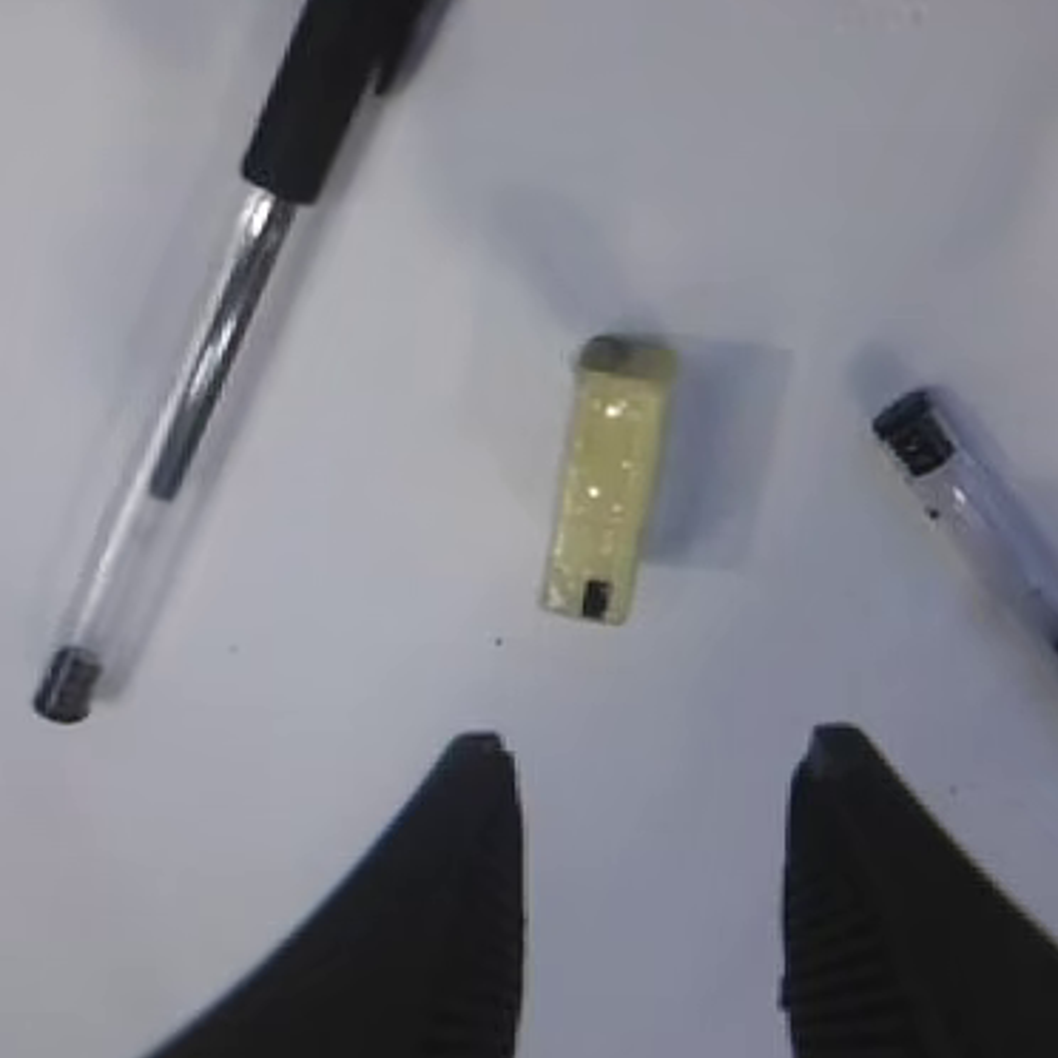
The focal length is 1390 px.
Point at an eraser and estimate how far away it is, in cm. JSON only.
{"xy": [604, 519], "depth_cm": 17.1}
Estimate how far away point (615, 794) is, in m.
0.206
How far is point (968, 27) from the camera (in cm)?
17.2
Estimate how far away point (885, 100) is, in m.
0.175
